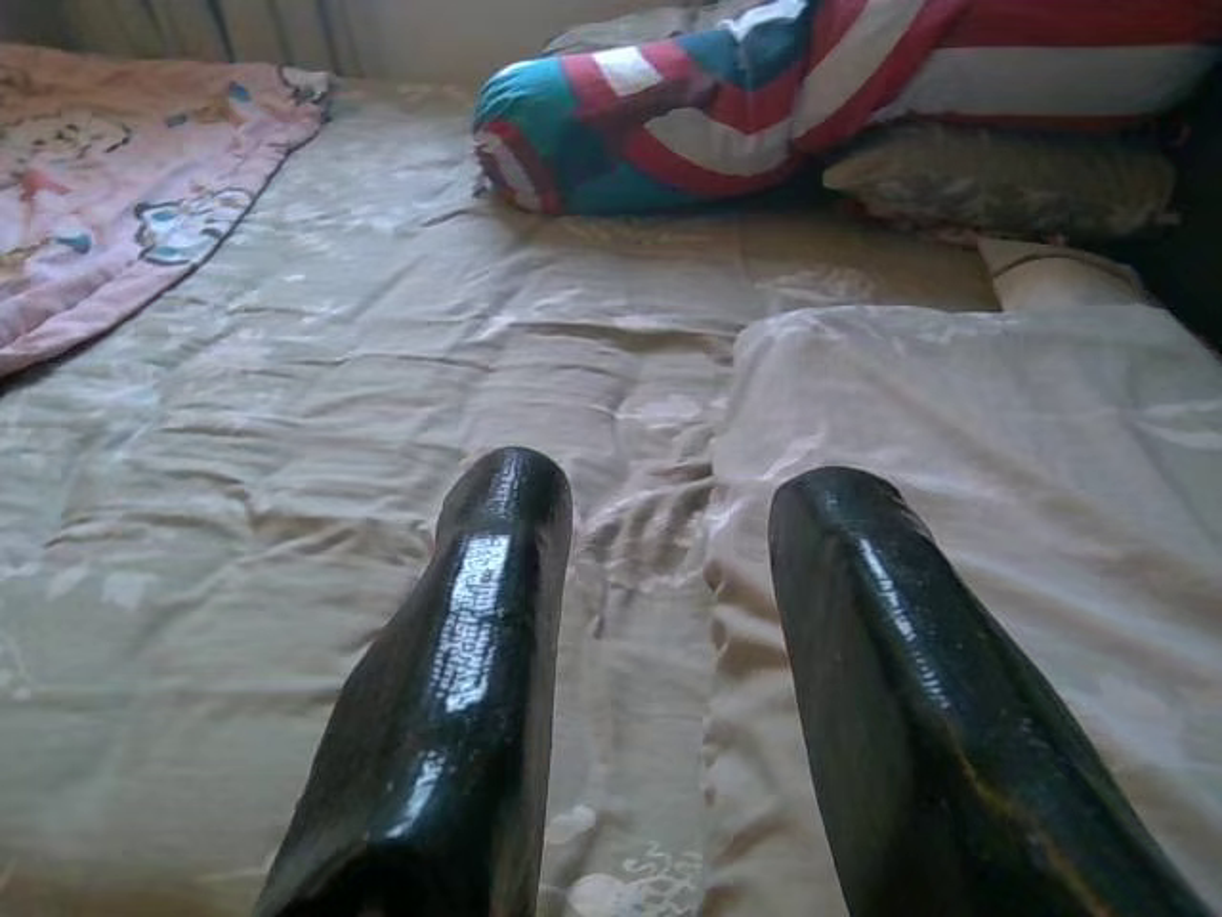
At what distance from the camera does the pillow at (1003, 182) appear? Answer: About 90.0 cm from the camera.
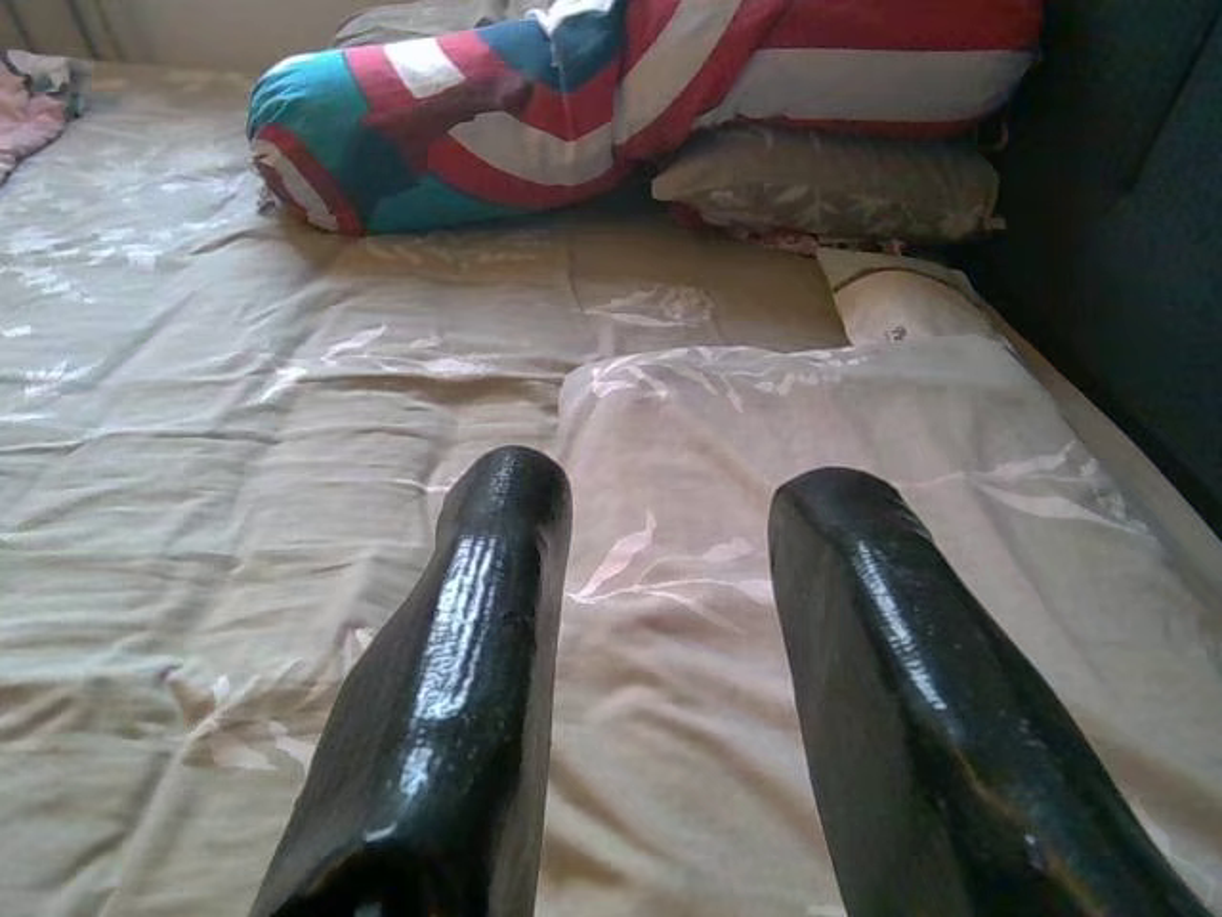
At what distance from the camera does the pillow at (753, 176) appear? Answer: About 83.7 cm from the camera.
